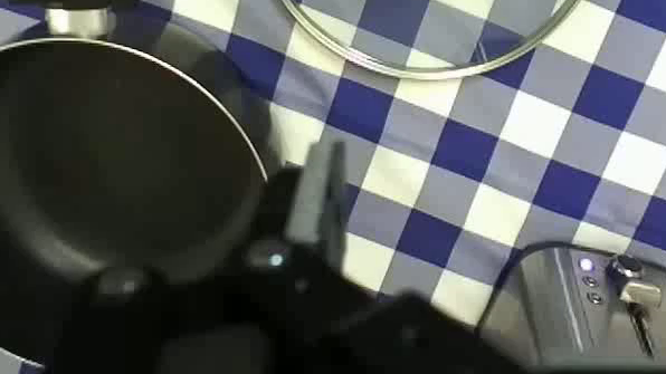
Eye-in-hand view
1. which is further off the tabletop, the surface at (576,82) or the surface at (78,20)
surface at (78,20)
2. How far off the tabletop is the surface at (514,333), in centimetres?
4.6
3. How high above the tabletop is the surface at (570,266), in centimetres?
3.4
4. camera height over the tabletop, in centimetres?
58.3
